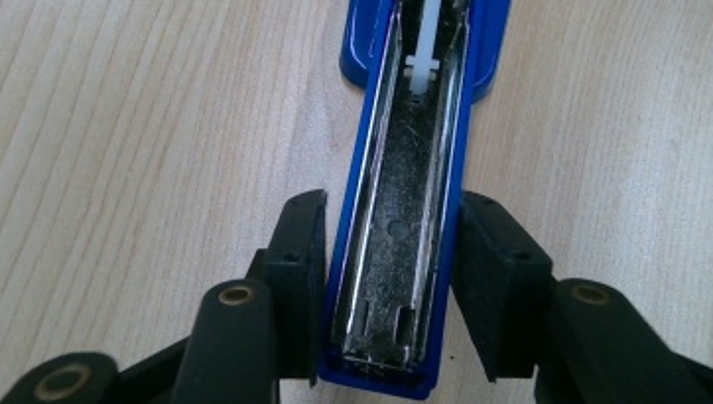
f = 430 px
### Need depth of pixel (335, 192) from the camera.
Pixel (335, 192) sits about 13.5 cm away.

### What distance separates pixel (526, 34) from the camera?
It's about 14.4 cm away.

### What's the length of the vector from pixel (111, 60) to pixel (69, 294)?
Best guess: 8.0 cm.

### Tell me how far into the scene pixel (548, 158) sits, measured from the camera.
13.6 cm from the camera.

